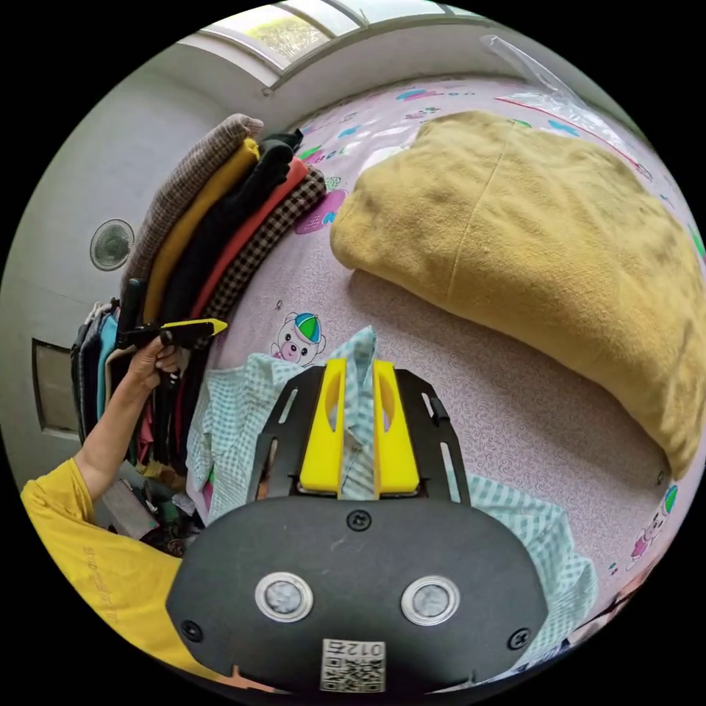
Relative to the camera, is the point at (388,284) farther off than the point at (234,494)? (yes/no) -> no
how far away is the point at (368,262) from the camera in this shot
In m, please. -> 0.226 m
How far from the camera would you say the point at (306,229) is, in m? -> 0.404 m
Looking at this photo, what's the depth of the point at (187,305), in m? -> 0.416 m
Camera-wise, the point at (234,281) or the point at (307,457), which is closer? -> the point at (307,457)
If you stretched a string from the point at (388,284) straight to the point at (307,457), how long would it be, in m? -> 0.255 m
